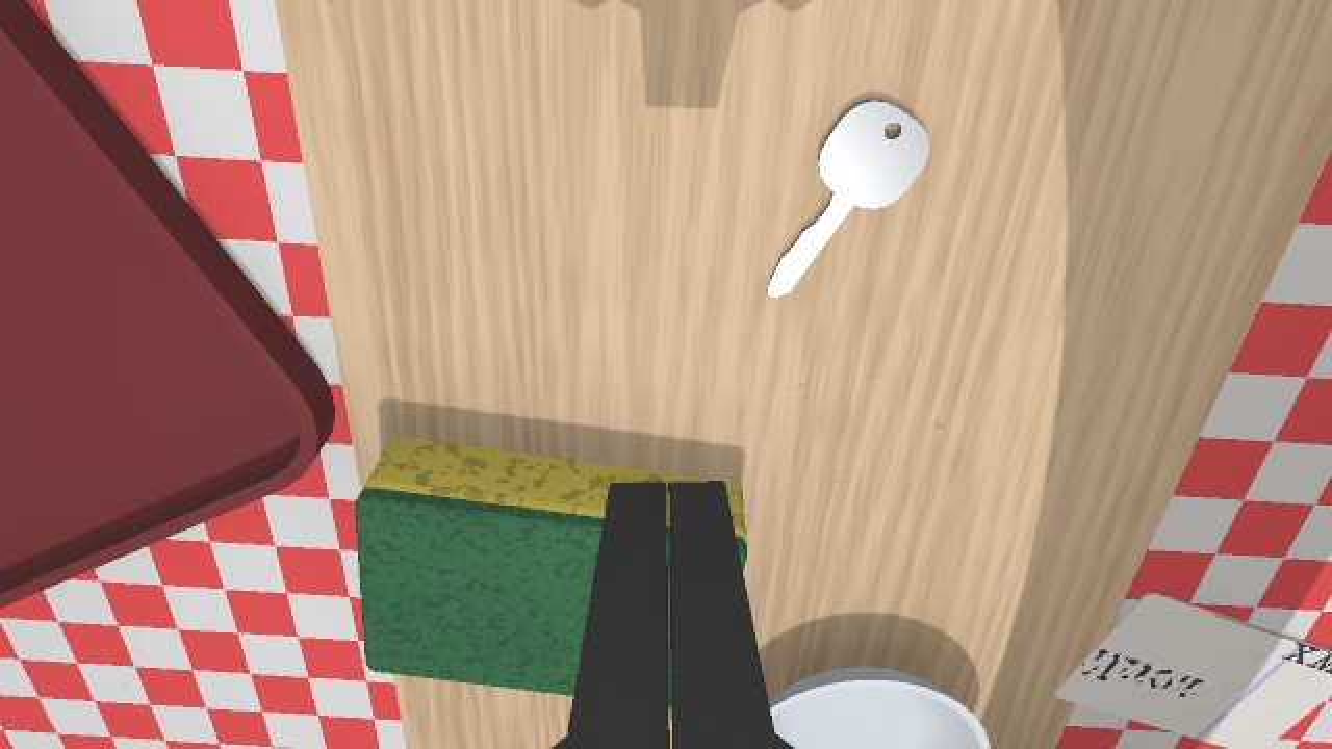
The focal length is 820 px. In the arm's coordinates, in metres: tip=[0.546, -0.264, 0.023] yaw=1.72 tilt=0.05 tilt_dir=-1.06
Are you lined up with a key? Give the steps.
Key: at (856, 177)
Spot straight below the gripper: (682, 258)
Error right in the image ≈ 0.042 m
Error up in the image ≈ 0.022 m
Image right, in the arm's axes = (cos(yaw), sin(yaw)) = (cos(1.72), sin(1.72)) = (-0.149, 0.989)
Image up, in the arm's axes = (-sin(yaw), cos(yaw)) = (-0.989, -0.149)
Move = error right × image right + error up × image up = 0.042 × (-0.149, 0.989) + 0.022 × (-0.989, -0.149) = (-0.028, 0.038) m
Goal = tip + move = (0.546, -0.264) + (-0.028, 0.038) = (0.518, -0.226) m
Length of the move = √((-0.028)² + 0.038²) = 0.047 m
Lined up (within 0.02 m)? 0.047 ≥ 0.02, so no
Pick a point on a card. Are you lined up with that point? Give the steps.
Card: at (1201, 675)
Spot straight below the gripper: (682, 258)
Error right in the image ≈ 0.178 m
Error up in the image ≈ -0.151 m
Image right, in the arm's axes = (cos(yaw), sin(yaw)) = (cos(1.72), sin(1.72)) = (-0.149, 0.989)
Image up, in the arm's axes = (-sin(yaw), cos(yaw)) = (-0.989, -0.149)
Move = error right × image right + error up × image up = 0.178 × (-0.149, 0.989) + (-0.151) × (-0.989, -0.149) = (0.123, 0.199) m
Goal = tip + move = (0.546, -0.264) + (0.123, 0.199) = (0.669, -0.065) m
Length of the move = √(0.123² + 0.199²) = 0.234 m
Lined up (within 0.02 m)? 0.234 ≥ 0.02, so no
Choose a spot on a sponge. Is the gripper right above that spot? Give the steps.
Sponge: at (488, 562)
Spot straight below the gripper: (682, 258)
Error right in the image ≈ -0.052 m
Error up in the image ≈ -0.077 m
Image right, in the arm's axes = (cos(yaw), sin(yaw)) = (cos(1.72), sin(1.72)) = (-0.149, 0.989)
Image up, in the arm's axes = (-sin(yaw), cos(yaw)) = (-0.989, -0.149)
Move = error right × image right + error up × image up = -0.052 × (-0.149, 0.989) + (-0.077) × (-0.989, -0.149) = (0.084, -0.040) m
Goal = tip + move = (0.546, -0.264) + (0.084, -0.040) = (0.630, -0.304) m
Length of the move = √(0.084² + (-0.040)²) = 0.093 m
Lined up (within 0.02 m)? 0.093 ≥ 0.02, so no
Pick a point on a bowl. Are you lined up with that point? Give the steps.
Bowl: at (873, 712)
Spot straight below the gripper: (682, 258)
Error right in the image ≈ 0.068 m
Error up in the image ≈ -0.171 m
Image right, in the arm's axes = (cos(yaw), sin(yaw)) = (cos(1.72), sin(1.72)) = (-0.149, 0.989)
Image up, in the arm's axes = (-sin(yaw), cos(yaw)) = (-0.989, -0.149)
Move = error right × image right + error up × image up = 0.068 × (-0.149, 0.989) + (-0.171) × (-0.989, -0.149) = (0.159, 0.093) m
Goal = tip + move = (0.546, -0.264) + (0.159, 0.093) = (0.705, -0.171) m
Length of the move = √(0.159² + 0.093²) = 0.184 m
Lined up (within 0.02 m)? 0.184 ≥ 0.02, so no
